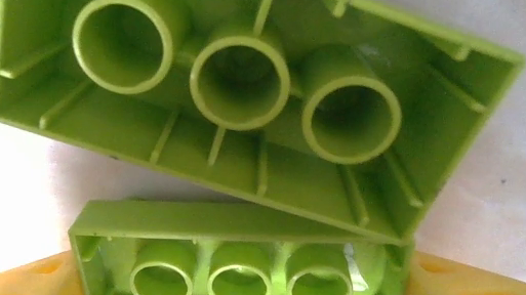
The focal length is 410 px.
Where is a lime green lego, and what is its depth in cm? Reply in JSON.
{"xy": [177, 272], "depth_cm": 8.8}
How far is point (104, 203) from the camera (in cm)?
8.4
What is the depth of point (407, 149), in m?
0.066
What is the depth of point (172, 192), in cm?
8.7
